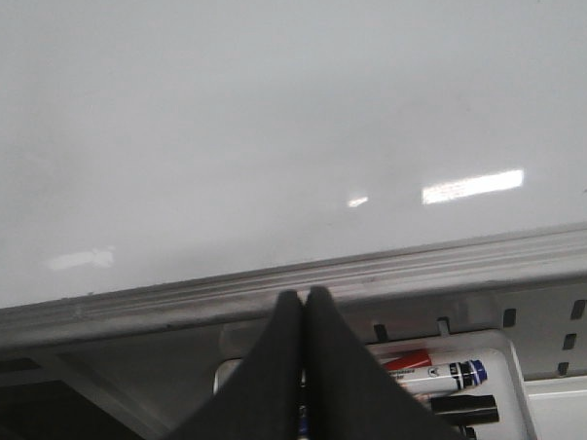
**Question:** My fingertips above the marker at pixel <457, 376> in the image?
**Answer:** Yes.

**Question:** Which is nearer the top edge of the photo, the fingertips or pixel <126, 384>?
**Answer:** The fingertips are closer to the top edge than pixel <126, 384>.

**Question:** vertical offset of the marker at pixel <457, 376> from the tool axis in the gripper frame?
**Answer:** The gripper should go 13.9 centimetres down.

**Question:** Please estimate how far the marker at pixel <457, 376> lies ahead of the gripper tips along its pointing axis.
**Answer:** 14.0 centimetres.

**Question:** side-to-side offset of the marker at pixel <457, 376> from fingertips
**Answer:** Something like 9.5 centimetres right.

